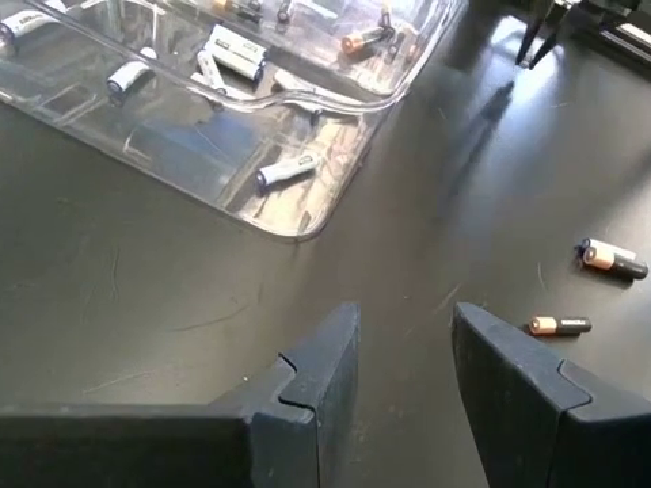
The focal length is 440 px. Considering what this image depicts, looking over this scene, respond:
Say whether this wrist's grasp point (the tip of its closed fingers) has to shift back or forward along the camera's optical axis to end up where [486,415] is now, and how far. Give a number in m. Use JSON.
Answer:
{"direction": "back", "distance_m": 0.028}

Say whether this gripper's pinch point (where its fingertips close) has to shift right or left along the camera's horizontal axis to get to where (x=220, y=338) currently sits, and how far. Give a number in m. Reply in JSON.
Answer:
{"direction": "left", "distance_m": 0.069}

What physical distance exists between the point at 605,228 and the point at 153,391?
1.121 ft

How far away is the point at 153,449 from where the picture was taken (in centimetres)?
3.6

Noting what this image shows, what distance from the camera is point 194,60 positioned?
1.073ft

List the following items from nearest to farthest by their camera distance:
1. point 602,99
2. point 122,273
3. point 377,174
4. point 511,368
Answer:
point 511,368 < point 122,273 < point 377,174 < point 602,99

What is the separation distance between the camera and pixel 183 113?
29.3cm

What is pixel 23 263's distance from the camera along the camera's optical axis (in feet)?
0.692

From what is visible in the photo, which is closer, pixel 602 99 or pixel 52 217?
pixel 52 217

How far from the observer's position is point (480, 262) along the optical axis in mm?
281

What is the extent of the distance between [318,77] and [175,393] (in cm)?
26.1

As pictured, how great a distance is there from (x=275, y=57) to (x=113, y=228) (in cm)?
19.8

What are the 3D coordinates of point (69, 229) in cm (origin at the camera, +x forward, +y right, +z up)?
(22.6, -12.5, 0.7)

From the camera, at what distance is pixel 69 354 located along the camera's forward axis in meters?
0.192

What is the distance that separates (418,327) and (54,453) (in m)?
0.218

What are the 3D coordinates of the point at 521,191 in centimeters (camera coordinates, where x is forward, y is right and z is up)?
(33.7, 15.6, 4.2)

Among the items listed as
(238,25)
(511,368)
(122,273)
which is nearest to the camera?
(511,368)

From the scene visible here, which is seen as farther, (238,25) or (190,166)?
(238,25)

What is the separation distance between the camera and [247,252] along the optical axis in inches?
9.54

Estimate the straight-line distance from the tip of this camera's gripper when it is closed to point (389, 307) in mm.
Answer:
137

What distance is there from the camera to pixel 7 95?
26.6 cm

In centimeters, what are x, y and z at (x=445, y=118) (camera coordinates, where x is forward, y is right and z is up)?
(37.0, 10.3, 10.8)

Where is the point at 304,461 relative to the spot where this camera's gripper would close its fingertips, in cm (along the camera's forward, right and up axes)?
(-5.4, -2.3, -0.7)

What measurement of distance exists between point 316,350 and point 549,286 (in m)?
0.256

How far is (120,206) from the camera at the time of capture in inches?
9.46

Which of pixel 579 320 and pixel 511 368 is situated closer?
pixel 511 368

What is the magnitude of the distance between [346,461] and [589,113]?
445mm
